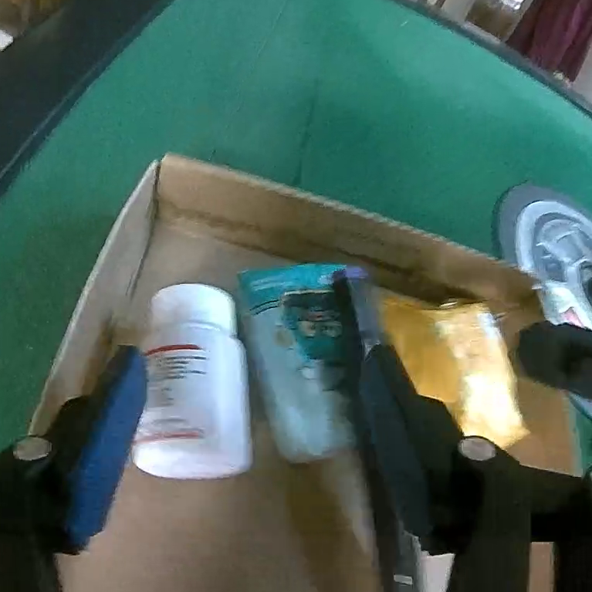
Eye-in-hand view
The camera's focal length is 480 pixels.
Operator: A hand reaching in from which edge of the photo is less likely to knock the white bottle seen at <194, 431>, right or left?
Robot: right
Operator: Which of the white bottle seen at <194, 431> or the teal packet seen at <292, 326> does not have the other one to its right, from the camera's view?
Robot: the teal packet
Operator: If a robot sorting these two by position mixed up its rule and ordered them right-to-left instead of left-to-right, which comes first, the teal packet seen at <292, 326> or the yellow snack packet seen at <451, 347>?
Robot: the yellow snack packet
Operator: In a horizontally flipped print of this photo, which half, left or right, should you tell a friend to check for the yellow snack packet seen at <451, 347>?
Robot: left
